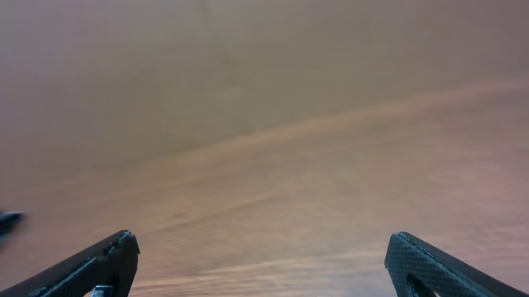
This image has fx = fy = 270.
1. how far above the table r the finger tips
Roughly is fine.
0.18 metres.
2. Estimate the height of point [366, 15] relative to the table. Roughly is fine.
0.18 metres.
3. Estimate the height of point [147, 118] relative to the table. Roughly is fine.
0.10 metres.
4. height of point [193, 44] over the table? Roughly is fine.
0.23 metres.
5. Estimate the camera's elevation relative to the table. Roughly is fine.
0.26 metres.
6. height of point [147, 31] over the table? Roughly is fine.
0.28 metres.
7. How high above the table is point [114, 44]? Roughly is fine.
0.27 metres.
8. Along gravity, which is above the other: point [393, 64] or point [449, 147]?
Point [393, 64].
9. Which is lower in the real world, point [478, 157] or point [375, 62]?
Point [478, 157].
